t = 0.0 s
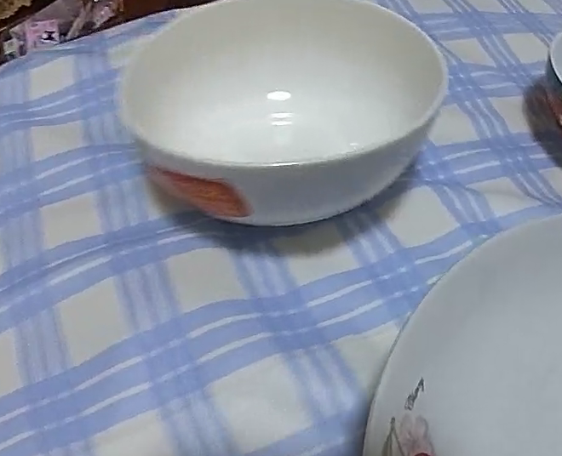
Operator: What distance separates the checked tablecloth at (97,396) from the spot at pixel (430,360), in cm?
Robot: 12.8 centimeters
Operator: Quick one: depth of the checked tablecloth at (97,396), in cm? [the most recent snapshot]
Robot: 18.4 centimeters
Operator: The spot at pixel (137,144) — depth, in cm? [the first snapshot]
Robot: 19.1 centimeters
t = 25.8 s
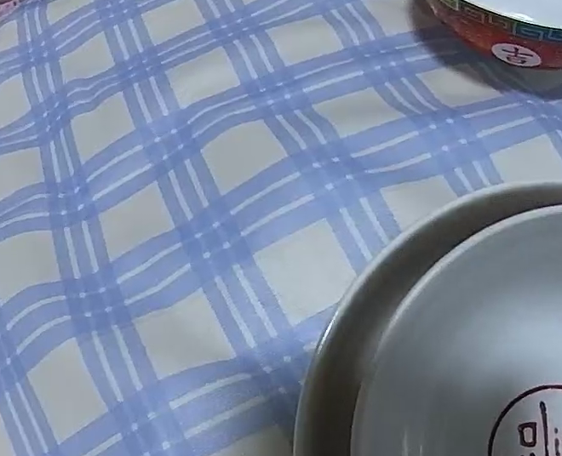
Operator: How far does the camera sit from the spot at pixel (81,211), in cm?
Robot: 21.5 centimeters
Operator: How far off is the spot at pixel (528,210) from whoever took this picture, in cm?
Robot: 12.4 centimeters
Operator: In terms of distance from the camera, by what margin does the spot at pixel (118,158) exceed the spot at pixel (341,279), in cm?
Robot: 4.4 centimeters
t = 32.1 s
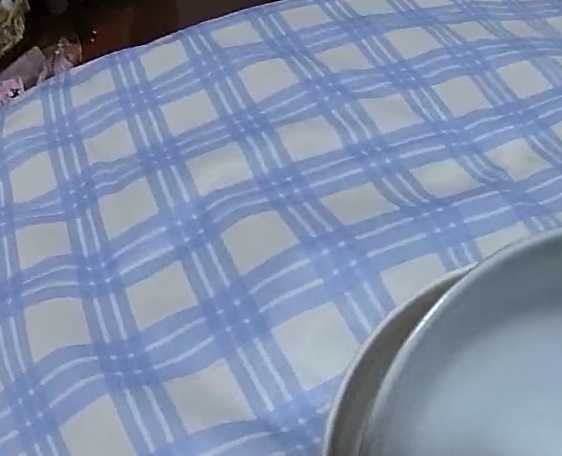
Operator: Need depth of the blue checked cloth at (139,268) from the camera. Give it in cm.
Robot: 24.1 centimeters
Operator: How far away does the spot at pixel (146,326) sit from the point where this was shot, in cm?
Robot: 22.0 centimeters
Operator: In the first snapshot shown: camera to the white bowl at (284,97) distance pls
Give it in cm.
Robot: 26.2 centimeters
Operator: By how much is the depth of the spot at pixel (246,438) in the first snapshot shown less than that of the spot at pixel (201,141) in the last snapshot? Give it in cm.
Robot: 11.4 centimeters
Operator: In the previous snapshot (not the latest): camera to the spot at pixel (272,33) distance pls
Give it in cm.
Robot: 24.9 centimeters
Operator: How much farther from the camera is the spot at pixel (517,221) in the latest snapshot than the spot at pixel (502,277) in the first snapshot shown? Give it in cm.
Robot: 10.6 centimeters
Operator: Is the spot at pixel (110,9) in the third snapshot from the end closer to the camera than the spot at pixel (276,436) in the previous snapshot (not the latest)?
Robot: no
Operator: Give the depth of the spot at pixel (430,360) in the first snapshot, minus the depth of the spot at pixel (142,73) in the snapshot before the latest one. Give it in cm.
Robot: -12.5 centimeters
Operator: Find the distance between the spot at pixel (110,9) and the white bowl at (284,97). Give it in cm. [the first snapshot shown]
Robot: 83.1 centimeters
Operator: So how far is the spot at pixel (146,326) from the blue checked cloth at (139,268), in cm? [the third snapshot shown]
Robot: 3.2 centimeters
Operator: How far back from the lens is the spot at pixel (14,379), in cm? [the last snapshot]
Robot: 20.4 centimeters
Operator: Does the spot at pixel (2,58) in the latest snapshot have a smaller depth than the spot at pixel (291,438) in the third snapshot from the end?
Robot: no
